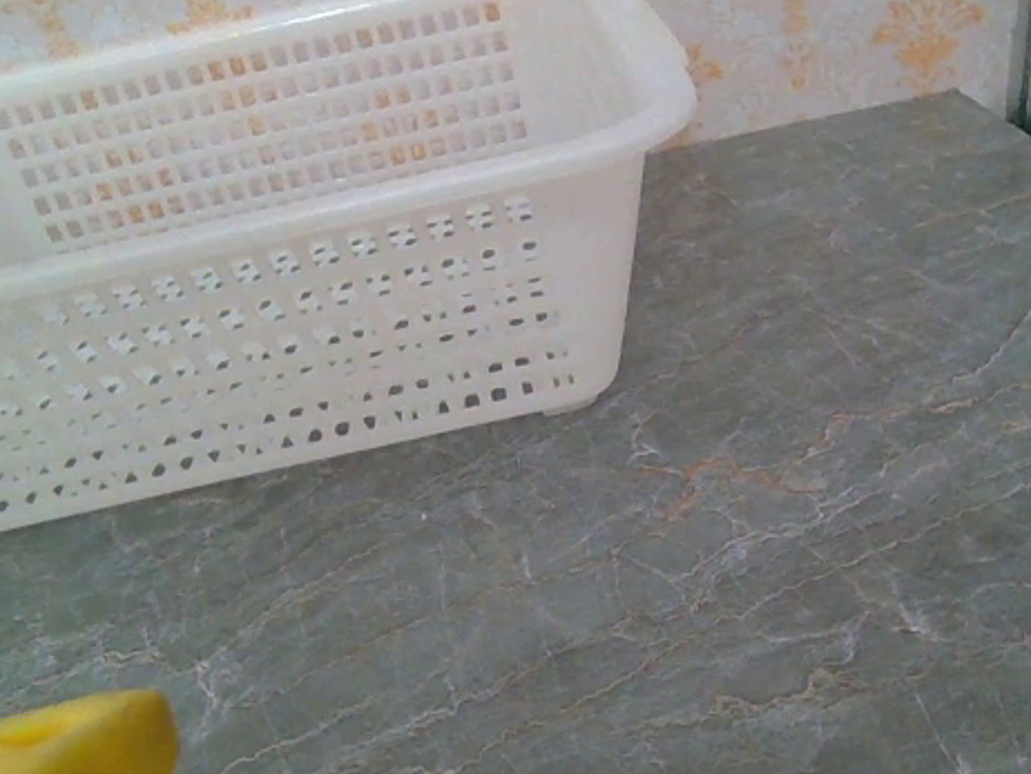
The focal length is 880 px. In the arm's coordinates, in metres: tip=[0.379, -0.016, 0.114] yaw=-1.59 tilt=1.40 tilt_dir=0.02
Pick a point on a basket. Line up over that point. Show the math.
Basket: pixel (329, 230)
Spot straight below the gripper: below the image
Gap right in the image ~ -0.071 m
Gap up in the image ~ 0.143 m
Image right, in the arm's axes = (cos(yaw), sin(yaw)) = (cos(-1.59), sin(-1.59)) = (-0.019, -1.000)
Image up, in the arm's axes = (-sin(yaw), cos(yaw)) = (1.000, -0.019)
Move = gap right * image right + gap up * image up = -0.071 * (-0.019, -1.000) + 0.143 * (1.000, -0.019) = (0.144, 0.068) m
New position = tip + move = (0.379, -0.016) + (0.144, 0.068) = (0.523, 0.052) m
Length of the move = sqrt(0.144**2 + 0.068**2) = 0.159 m
Lined up to begin with (within 0.02 m)? 0.159 >= 0.02, so no
